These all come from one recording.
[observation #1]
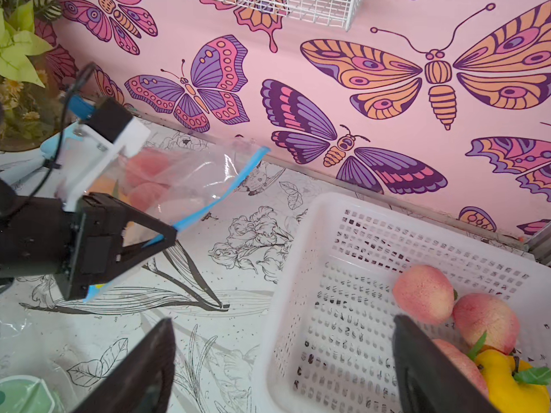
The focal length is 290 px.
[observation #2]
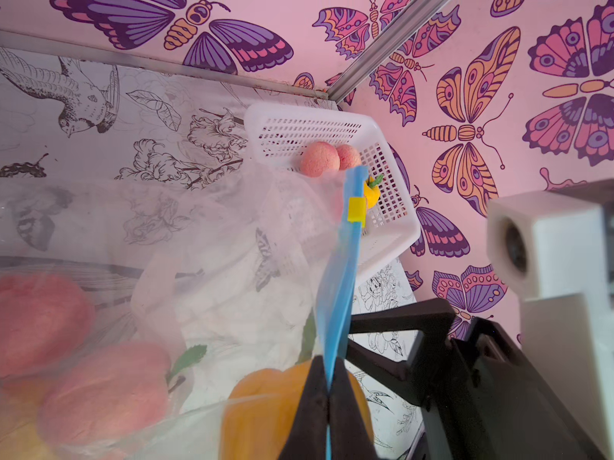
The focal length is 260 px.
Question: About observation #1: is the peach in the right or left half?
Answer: right

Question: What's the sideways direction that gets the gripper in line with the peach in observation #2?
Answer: left

